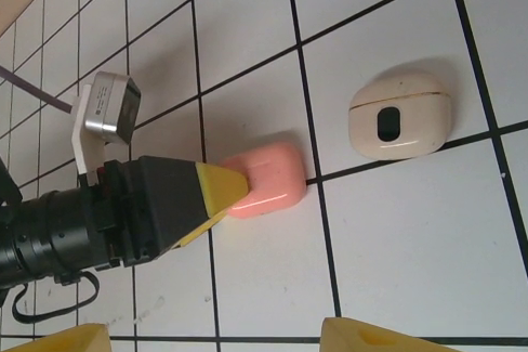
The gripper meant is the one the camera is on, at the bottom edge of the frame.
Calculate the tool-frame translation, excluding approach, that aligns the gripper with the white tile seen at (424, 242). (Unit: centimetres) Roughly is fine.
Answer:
right 12; down 6
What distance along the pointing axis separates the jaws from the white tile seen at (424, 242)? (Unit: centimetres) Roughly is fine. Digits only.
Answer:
13
